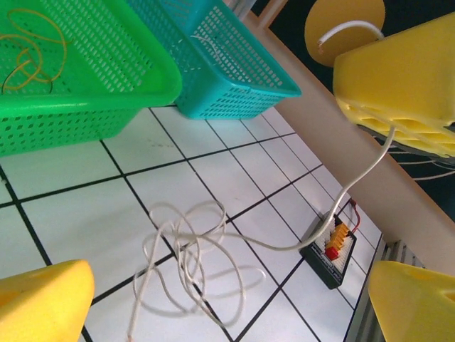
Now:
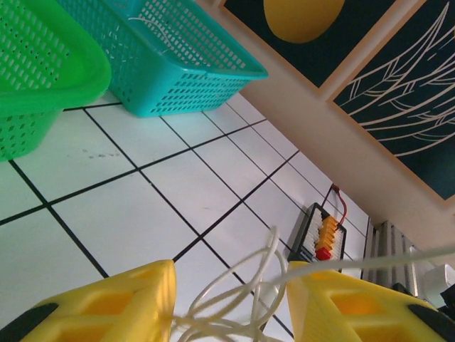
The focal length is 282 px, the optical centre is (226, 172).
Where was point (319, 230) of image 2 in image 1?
[331, 233]
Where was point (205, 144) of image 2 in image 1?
[240, 148]
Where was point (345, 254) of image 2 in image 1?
[352, 258]
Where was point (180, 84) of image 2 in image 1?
[227, 95]
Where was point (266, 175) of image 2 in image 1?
[289, 181]
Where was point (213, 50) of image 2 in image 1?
[255, 67]
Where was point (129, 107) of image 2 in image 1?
[183, 109]
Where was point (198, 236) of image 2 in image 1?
[228, 218]
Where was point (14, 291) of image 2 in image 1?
[103, 228]
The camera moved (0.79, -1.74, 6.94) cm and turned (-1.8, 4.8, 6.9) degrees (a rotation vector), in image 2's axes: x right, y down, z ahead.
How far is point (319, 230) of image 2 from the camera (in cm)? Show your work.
In image 1: (331, 233)
Lens distortion: small
Without the rotation = (331, 233) rotated by (1.8, -4.8, -6.9) degrees = (310, 211)
Shift in y = 211 - 230 = -19 px
Pixels from centre = 211 - 172 = 39 px
Depth = (focal length * move down - pixels from centre * move ahead) / shift = (282 * (-1.74) - 39 * 6.94) / (-19) = (-490.68 - 270.66) / (-19) = -761.34 / (-19) = 40.1 cm
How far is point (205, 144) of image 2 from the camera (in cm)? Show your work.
In image 1: (240, 148)
Lens distortion: small
Without the rotation = (240, 148) rotated by (1.8, -4.8, -6.9) degrees = (213, 139)
Shift in x = 213 - 205 = 8 px, too small to triangulate
Estimated depth ~ 41.6 cm
